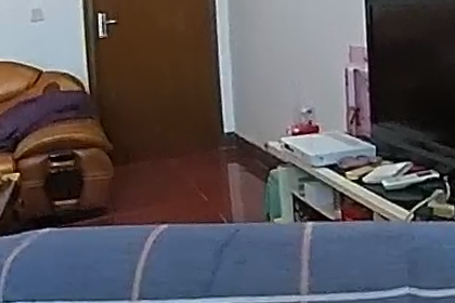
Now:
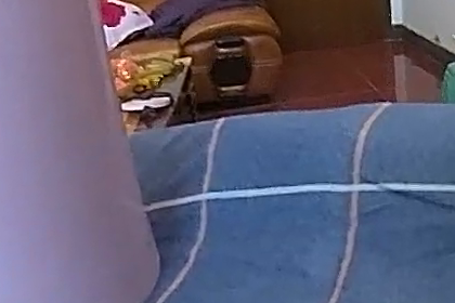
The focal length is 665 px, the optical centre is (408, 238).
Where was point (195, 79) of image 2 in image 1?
[25, 194]
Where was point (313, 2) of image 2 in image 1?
[147, 112]
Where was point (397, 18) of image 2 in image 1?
[229, 126]
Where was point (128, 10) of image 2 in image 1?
out of view
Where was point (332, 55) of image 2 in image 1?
[166, 165]
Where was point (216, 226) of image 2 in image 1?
out of view
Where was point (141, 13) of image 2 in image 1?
out of view
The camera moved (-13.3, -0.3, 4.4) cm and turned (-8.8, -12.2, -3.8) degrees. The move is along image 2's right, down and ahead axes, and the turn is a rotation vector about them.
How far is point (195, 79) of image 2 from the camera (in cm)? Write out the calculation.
Match in image 1: (25, 194)
Lens distortion: too large to triangulate
Estimated depth ≈ 298.1 cm
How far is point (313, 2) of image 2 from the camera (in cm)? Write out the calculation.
Match in image 1: (147, 112)
Lens distortion: too large to triangulate
Estimated depth ≈ 404.8 cm
